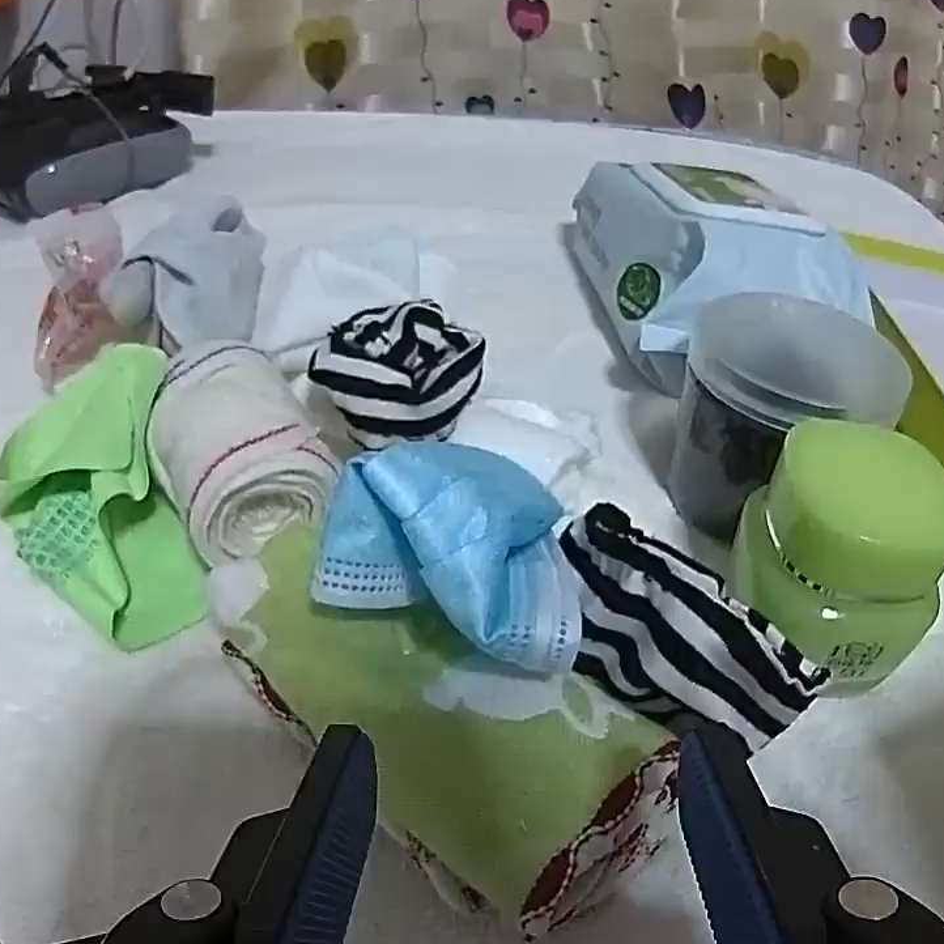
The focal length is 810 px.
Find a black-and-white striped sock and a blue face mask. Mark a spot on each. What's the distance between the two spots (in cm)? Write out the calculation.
Black-and-white striped sock: pixel (672, 647), depth ~ 15.8 cm
Blue face mask: pixel (447, 523), depth ~ 14.6 cm
Difference across the image ~ 5.0 cm
Depth difference = 15.8 - 14.6 = 1.2 cm
Straight-line distance = sqrt(difference across the image**2 + depth difference**2) = sqrt(5.0**2 + 1.2**2) = 5.1 cm
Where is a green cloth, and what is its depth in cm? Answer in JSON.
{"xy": [84, 511], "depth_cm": 19.6}
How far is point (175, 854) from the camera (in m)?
0.157
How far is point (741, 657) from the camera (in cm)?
15.1
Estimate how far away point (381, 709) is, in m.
0.155
